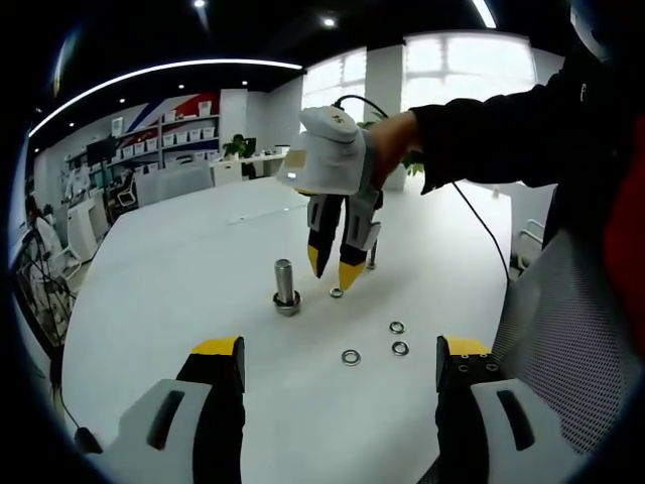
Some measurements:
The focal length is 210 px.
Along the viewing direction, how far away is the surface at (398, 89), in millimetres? 2348 mm
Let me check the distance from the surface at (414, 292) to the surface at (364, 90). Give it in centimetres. 361.0 cm
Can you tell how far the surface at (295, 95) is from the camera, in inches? 159.7 in
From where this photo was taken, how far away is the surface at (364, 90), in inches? 108.9 in
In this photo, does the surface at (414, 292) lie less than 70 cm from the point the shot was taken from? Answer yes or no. Yes
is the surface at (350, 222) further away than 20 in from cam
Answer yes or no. No
